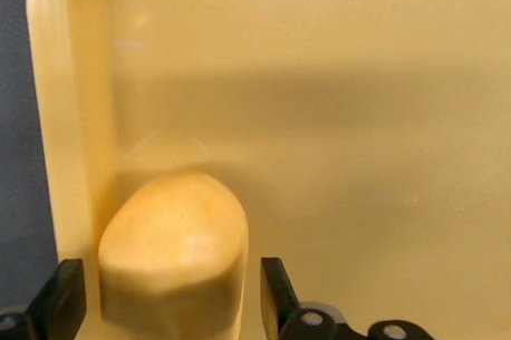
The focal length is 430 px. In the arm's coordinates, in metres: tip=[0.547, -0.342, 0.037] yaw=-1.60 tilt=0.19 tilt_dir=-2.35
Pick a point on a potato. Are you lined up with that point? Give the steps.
Potato: pixel (173, 291)
Where the gripper would land: (172, 296)
Error right in the picture ≈ 0.000 m
Error up in the picture ≈ 0.013 m
Picture right, in the arm's axes = (cos(yaw), sin(yaw)) = (cos(-1.60), sin(-1.60)) = (-0.029, -1.000)
Picture up, in the arm's axes = (-sin(yaw), cos(yaw)) = (1.000, -0.029)
Move = error right × picture right + error up × picture up = 0.000 × (-0.029, -1.000) + 0.013 × (1.000, -0.029) = (0.013, 0.000) m
Goal = tip + move = (0.547, -0.342) + (0.013, 0.000) = (0.560, -0.342) m
Distance to move = √(0.013² + 0.000²) = 0.013 m
Lined up (within 0.02 m)? 0.013 < 0.02, so yes
